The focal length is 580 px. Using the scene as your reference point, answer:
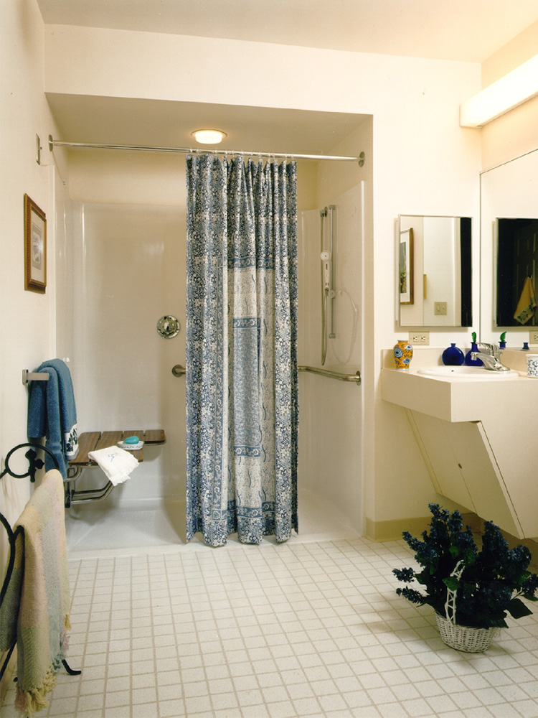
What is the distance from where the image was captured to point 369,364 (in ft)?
9.59

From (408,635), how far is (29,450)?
1.46 m

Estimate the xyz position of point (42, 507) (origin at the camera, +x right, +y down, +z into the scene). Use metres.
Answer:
(-0.58, 0.38, 1.48)

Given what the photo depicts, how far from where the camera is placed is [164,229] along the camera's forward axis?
3465mm

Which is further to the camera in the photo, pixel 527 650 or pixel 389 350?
pixel 389 350

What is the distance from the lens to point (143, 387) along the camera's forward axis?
137 inches

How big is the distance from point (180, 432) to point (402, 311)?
1535 millimetres

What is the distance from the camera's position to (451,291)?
292 cm

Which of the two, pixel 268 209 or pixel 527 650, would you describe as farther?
pixel 268 209

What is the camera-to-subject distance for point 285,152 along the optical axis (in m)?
3.47

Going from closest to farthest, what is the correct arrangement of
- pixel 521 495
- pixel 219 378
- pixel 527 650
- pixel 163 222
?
pixel 527 650 < pixel 521 495 < pixel 219 378 < pixel 163 222

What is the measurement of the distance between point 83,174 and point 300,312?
1.55 m

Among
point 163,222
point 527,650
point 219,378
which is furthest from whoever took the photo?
point 163,222

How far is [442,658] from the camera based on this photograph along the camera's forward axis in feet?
6.13

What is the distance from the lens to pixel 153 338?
3.49m

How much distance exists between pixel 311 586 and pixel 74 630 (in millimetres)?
927

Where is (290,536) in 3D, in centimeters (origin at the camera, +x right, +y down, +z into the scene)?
(11, 89, 290)

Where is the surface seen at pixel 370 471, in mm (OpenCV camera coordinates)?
(517, 572, 2941)

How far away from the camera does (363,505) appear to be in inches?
117

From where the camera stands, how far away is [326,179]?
3.54 meters

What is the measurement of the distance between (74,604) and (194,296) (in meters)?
1.42

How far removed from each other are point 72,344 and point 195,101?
153 centimetres
